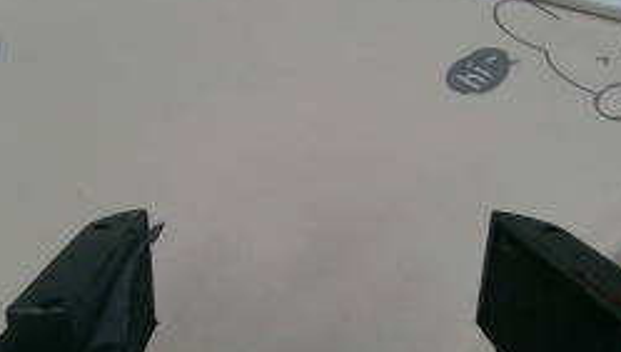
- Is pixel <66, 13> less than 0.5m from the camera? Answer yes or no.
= Yes.
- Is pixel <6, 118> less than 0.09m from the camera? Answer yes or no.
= No.
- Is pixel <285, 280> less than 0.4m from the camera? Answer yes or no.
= Yes.
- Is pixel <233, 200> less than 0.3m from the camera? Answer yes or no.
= Yes.
